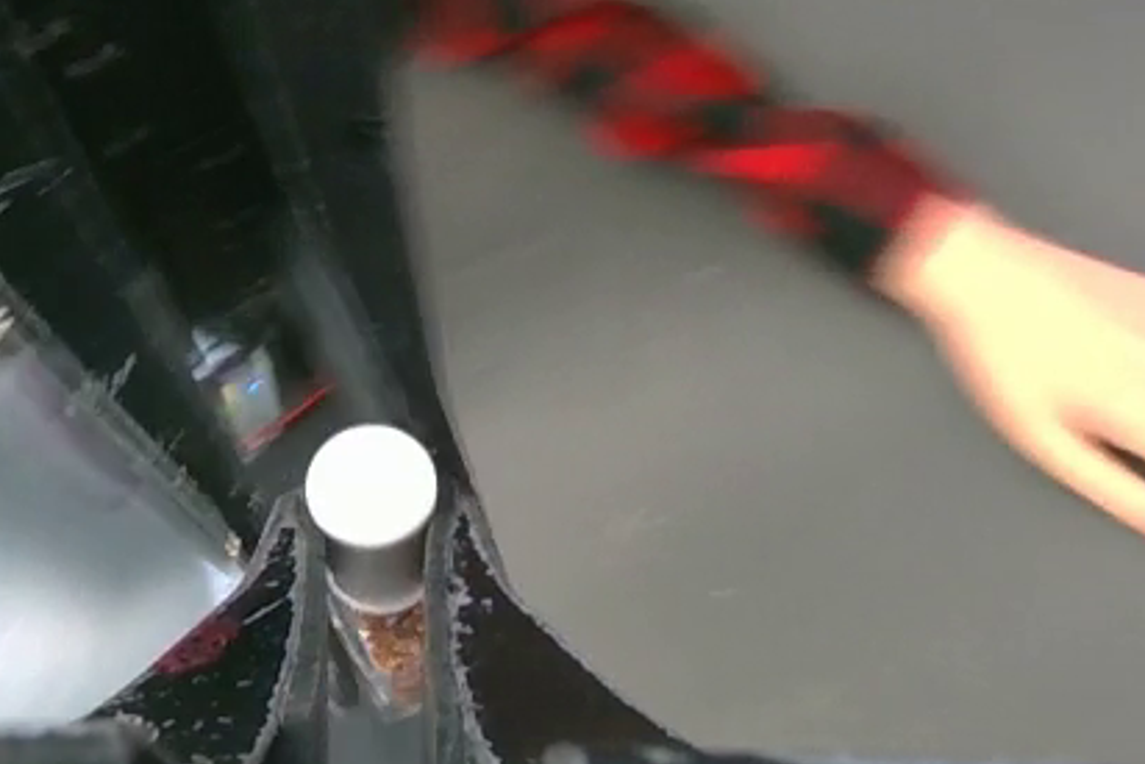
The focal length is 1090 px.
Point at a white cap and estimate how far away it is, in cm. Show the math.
Pixel: (373, 479)
Edges: (307, 487), (437, 487)
Size in the image = 437 − 307 = 130 px
Actual size ≈ 1.5 cm
Distance = focal length × actual size ÷ size in the image = 1090 × 1.5 ÷ 130 = 12.6 cm
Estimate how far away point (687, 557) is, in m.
0.472
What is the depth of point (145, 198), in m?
0.169
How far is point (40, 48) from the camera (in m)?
0.142
